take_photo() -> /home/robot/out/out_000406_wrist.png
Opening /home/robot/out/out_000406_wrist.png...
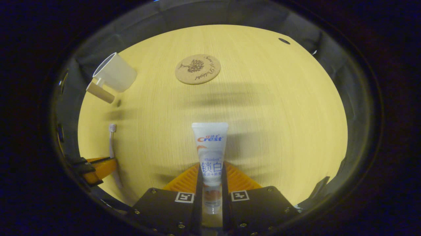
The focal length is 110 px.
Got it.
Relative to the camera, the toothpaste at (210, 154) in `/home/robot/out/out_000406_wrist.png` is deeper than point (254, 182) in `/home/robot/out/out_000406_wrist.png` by 1.4 inches.
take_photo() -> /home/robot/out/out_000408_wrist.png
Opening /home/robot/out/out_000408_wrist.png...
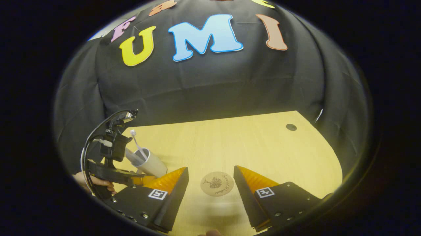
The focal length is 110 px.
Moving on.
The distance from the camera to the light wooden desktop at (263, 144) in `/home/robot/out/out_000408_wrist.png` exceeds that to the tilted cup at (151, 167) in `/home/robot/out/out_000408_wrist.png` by 4.6 inches.
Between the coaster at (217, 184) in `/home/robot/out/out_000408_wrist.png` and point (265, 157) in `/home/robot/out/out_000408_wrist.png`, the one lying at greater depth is point (265, 157) in `/home/robot/out/out_000408_wrist.png`.
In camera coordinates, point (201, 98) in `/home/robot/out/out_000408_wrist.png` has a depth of 21.8 inches.
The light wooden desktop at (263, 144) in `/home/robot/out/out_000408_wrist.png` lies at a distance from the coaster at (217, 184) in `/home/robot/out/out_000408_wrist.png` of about 9.1 inches.
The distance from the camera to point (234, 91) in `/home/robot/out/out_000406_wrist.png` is 7.0 inches.
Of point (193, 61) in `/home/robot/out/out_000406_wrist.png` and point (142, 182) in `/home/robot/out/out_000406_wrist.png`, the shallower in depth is point (142, 182) in `/home/robot/out/out_000406_wrist.png`.
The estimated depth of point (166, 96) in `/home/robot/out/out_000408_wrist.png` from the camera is 22.5 inches.
